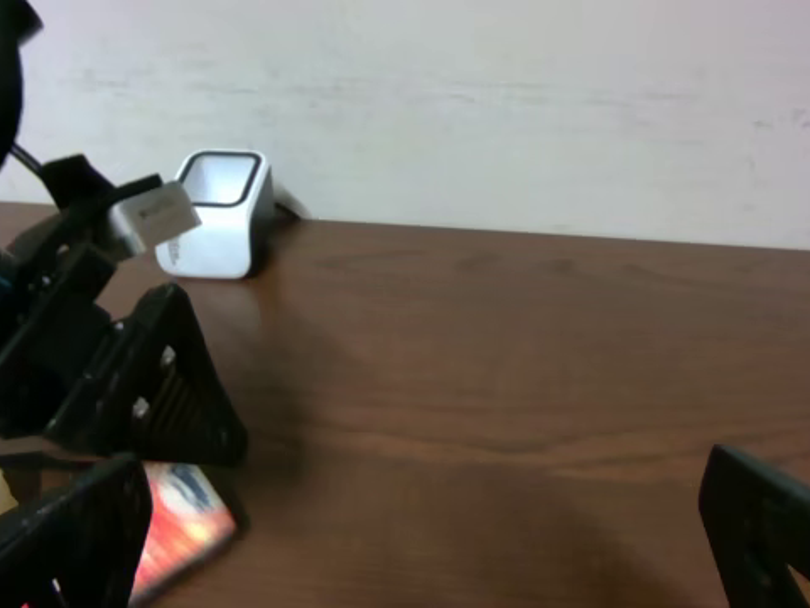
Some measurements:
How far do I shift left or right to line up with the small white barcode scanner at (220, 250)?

left: 17.4 cm

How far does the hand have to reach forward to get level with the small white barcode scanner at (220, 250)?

about 38.3 cm

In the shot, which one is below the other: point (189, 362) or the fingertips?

the fingertips

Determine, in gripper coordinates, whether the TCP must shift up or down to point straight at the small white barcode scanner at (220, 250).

down

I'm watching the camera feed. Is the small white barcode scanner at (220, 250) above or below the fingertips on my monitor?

above

